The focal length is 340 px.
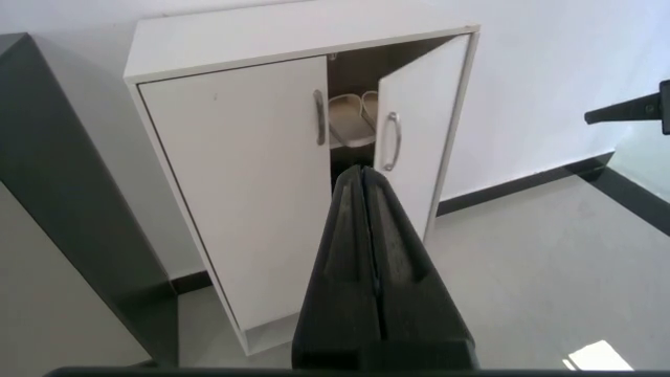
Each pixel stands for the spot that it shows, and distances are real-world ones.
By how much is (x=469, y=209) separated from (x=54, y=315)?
125.8 cm

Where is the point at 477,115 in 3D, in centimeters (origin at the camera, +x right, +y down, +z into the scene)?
(47.7, -25.6, 113.2)

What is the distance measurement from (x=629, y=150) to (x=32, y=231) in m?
2.031

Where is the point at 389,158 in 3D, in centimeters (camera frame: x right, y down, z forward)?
(11.4, -7.0, 69.6)

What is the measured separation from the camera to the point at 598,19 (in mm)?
1025

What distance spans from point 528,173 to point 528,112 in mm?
349

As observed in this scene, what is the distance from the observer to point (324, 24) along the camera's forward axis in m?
0.561

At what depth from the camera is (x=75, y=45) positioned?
61.6 centimetres

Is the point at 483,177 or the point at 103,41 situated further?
the point at 483,177

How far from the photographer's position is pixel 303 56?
1.596 feet

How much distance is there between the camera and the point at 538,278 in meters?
1.140

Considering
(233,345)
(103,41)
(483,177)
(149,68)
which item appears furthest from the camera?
(483,177)

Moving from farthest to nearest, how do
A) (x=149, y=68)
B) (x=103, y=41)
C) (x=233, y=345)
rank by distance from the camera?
1. (x=233, y=345)
2. (x=103, y=41)
3. (x=149, y=68)

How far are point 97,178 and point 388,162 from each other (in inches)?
24.03

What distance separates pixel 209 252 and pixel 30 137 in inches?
12.95

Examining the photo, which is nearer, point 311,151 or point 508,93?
point 311,151

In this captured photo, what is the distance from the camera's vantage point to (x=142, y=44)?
0.518 meters

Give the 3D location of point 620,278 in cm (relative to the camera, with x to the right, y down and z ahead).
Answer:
(98.3, 29.1, 116.6)

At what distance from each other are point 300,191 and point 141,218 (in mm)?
492

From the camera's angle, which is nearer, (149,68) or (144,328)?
(149,68)

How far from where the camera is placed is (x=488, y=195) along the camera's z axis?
1393 mm

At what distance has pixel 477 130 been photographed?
1183 millimetres

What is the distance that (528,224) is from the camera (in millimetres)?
1280
